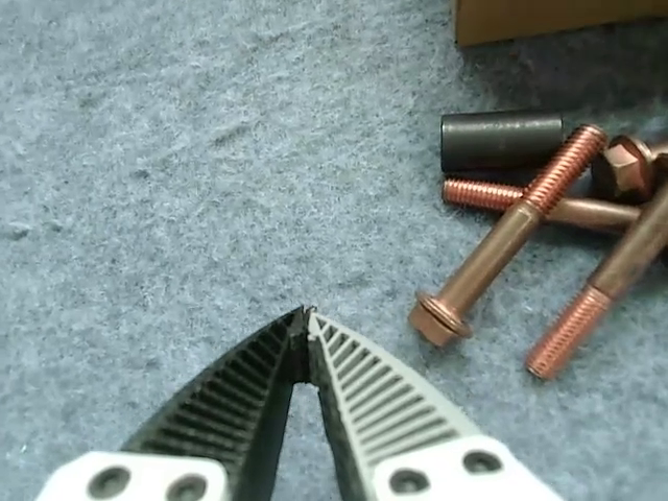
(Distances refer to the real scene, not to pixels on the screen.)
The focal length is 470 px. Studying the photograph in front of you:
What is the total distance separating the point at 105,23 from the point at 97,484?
198mm

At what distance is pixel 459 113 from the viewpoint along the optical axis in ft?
0.522

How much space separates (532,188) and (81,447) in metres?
0.175

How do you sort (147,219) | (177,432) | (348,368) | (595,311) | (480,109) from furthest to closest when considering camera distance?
(147,219) > (480,109) > (595,311) > (348,368) > (177,432)

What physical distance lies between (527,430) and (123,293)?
145 mm

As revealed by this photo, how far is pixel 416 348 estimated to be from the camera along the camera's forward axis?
148 mm

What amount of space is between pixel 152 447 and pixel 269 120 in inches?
4.95

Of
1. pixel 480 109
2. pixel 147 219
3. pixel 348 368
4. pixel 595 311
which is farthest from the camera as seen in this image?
pixel 147 219

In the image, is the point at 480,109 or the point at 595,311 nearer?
the point at 595,311

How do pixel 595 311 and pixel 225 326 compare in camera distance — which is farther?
pixel 225 326

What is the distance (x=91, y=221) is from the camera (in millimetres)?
186

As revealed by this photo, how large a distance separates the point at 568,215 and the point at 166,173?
141 millimetres

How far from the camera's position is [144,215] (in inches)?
7.12

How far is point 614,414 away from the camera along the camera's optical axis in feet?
0.434

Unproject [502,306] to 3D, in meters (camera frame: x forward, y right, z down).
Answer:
(0.144, 0.052, 0.017)

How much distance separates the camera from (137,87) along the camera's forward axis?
0.193 metres

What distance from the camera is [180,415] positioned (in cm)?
8.8

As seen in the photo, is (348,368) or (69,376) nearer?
(348,368)

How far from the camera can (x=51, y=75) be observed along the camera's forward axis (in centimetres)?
20.5

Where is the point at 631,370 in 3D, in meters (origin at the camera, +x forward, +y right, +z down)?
(0.133, 0.084, 0.033)

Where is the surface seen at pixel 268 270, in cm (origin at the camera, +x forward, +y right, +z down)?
(16.5, -2.3, 0.7)

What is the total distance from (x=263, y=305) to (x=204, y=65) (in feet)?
0.326

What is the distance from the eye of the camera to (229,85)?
183mm
